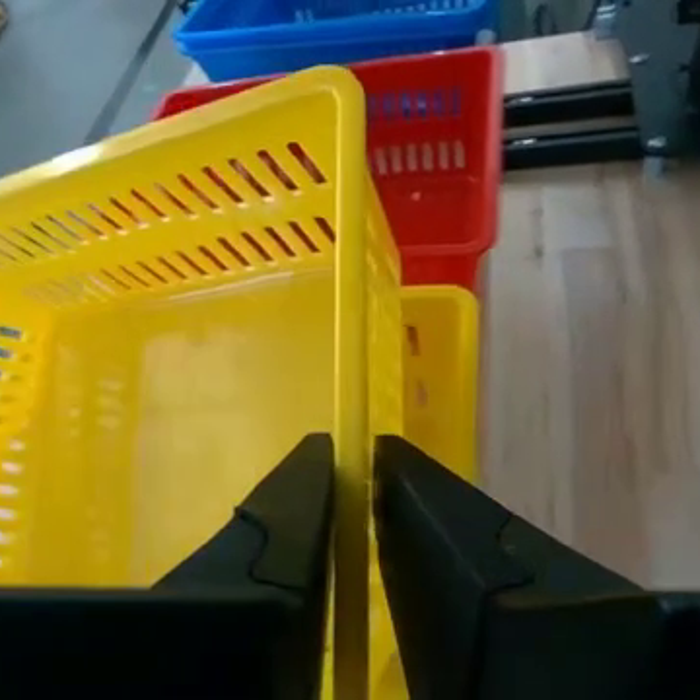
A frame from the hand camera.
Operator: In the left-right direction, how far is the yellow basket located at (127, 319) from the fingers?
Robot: Left: 7.1 centimeters.
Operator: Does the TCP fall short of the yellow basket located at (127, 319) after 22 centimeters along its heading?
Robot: No.
